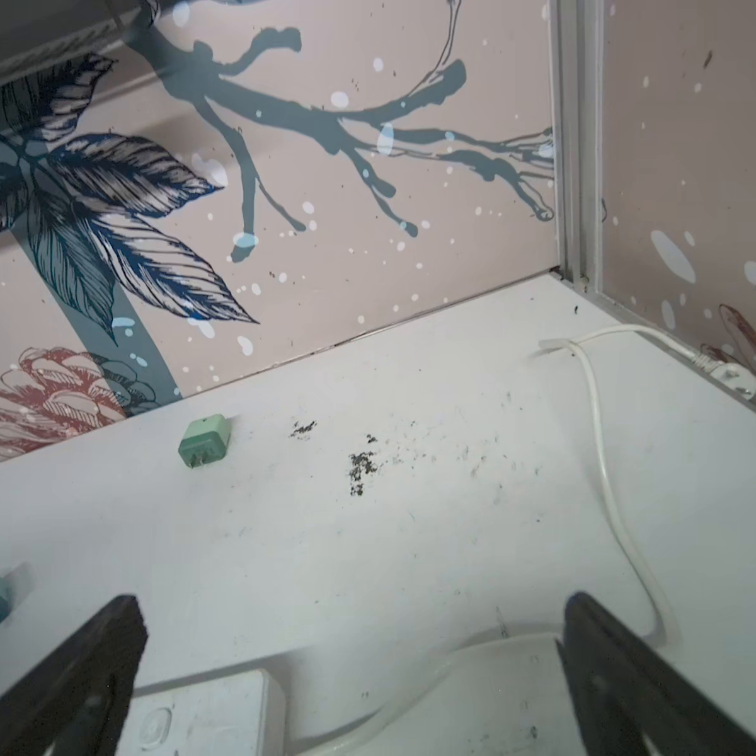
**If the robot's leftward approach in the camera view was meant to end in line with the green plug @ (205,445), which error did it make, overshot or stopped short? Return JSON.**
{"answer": "stopped short"}

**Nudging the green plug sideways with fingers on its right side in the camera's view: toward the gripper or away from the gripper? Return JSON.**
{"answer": "away from the gripper"}

